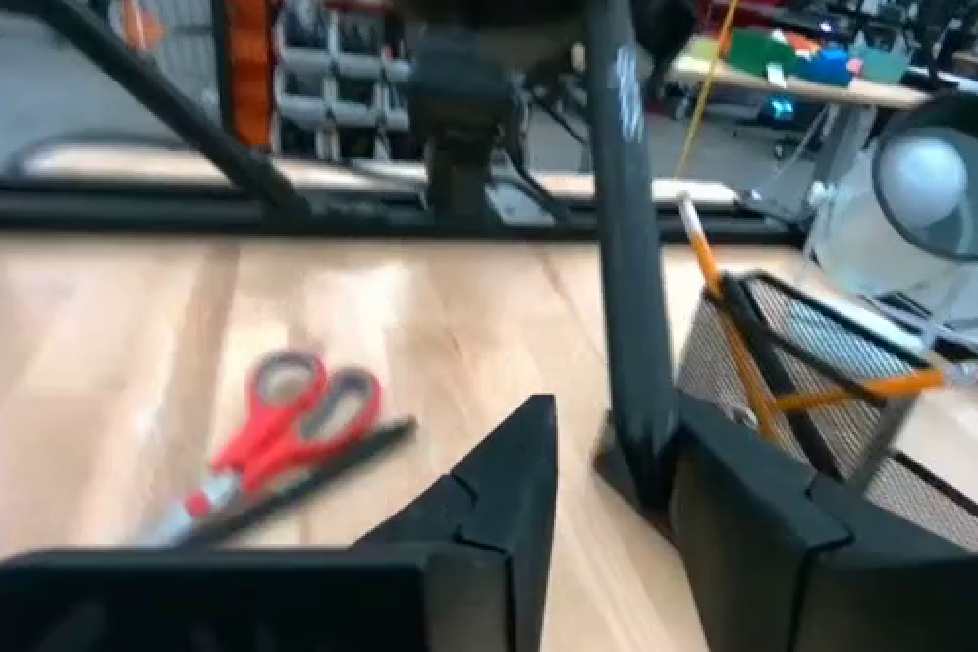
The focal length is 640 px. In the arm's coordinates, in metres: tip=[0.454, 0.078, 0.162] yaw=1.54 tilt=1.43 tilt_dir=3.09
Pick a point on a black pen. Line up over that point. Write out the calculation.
Black pen: at (625, 230)
Where the gripper would land: (607, 419)
Offset right in the picture: about -0.003 m
Offset up in the picture: about 0.005 m
Picture right, in the arm's axes = (cos(yaw), sin(yaw)) = (cos(1.54), sin(1.54)) = (0.031, 1.000)
Picture up, in the arm's axes = (-sin(yaw), cos(yaw)) = (-1.000, 0.031)
Move = offset right * picture right + offset up * picture up = -0.003 * (0.031, 1.000) + 0.005 * (-1.000, 0.031) = (-0.005, -0.003) m
Target = tip + move = (0.454, 0.078) + (-0.005, -0.003) = (0.449, 0.075) m
Length of the move = sqrt((-0.005)^2 + (-0.003)^2) = 0.006 m
Lined up before the move (within 0.02 m)? 0.006 < 0.02, so yes
